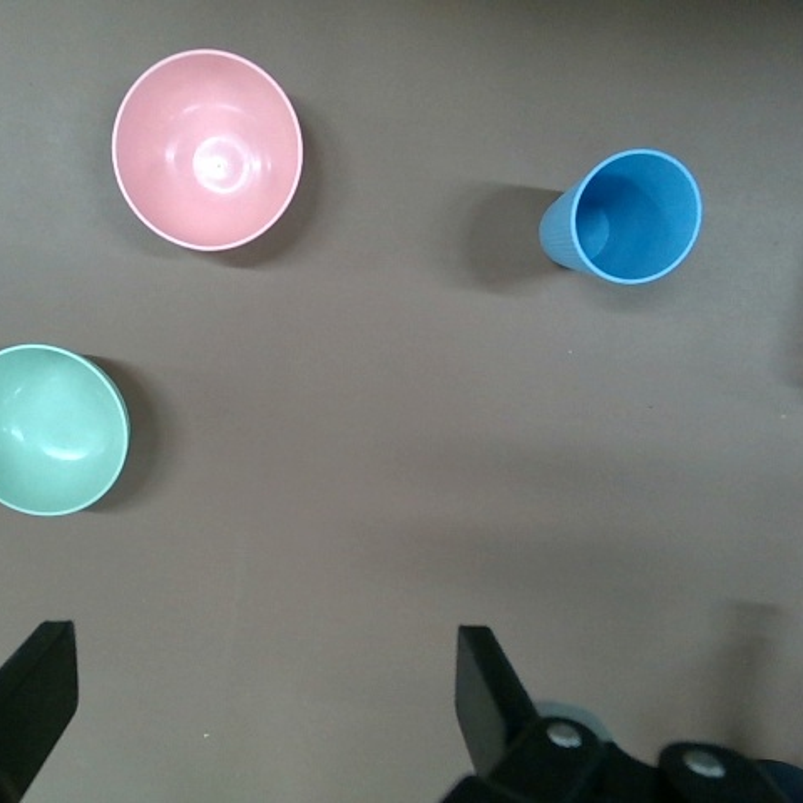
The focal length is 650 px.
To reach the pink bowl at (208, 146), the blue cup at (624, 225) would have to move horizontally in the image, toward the left.
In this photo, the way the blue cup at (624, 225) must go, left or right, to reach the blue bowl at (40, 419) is left.
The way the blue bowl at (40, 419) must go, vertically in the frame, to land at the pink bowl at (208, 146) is up.
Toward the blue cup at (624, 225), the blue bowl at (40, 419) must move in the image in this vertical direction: up.
